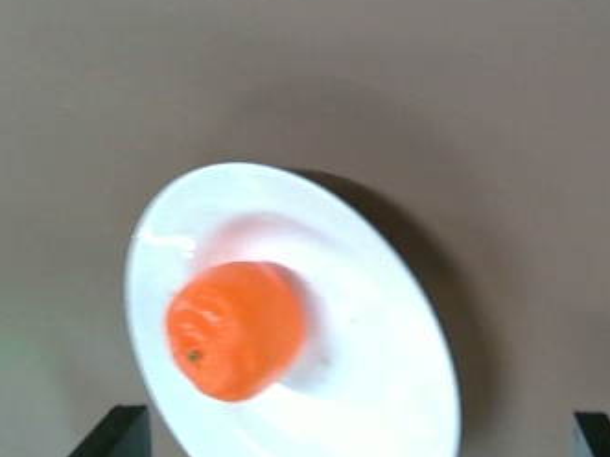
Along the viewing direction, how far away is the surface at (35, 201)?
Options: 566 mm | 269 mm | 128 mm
566 mm
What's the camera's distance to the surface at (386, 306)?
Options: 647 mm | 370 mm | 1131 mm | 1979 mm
370 mm
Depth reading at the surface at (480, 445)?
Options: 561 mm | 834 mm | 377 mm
377 mm
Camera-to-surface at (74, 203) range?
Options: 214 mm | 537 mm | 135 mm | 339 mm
537 mm
